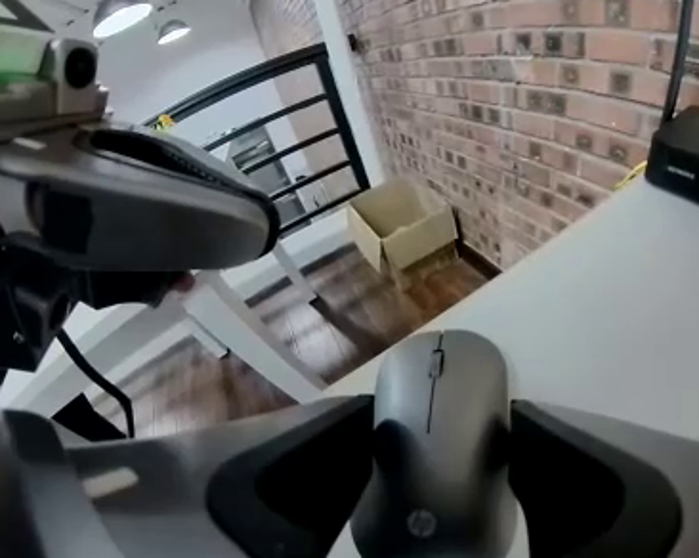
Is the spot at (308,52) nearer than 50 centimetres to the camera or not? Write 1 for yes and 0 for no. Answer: 0
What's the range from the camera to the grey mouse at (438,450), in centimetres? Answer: 9 centimetres
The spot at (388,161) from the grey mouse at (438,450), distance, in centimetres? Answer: 161 centimetres
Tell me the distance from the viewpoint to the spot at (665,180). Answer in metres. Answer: 0.13 metres
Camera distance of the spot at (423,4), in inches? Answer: 24 inches
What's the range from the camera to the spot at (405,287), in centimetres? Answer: 123 centimetres
